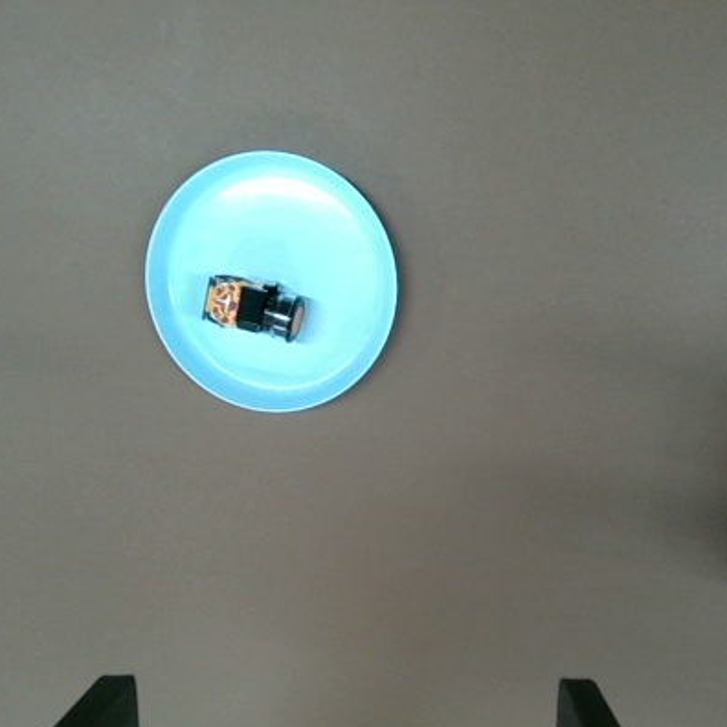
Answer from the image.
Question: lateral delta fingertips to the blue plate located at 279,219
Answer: left by 7.2 cm

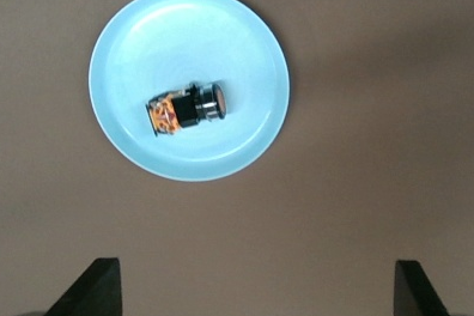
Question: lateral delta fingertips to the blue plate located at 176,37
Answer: left by 9.3 cm

